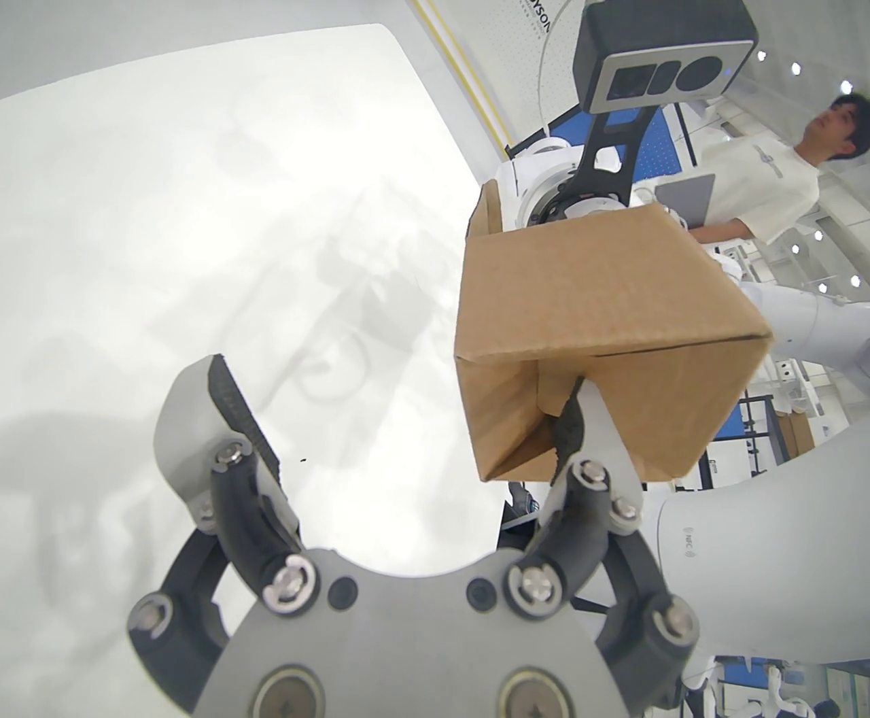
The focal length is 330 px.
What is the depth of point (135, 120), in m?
0.205
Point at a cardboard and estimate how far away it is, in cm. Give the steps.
Location: (620, 300)
Edge pixels: (456, 326), (759, 364)
Apparent span = √((759 - 456)² + (364 - 326)²) = 305 px
Real span ≈ 8.2 cm
Depth = focal length · real span / apparent span = 330 · 8.2 / 305 = 8.9 cm
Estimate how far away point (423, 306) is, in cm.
41.2
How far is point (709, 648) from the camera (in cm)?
38.0
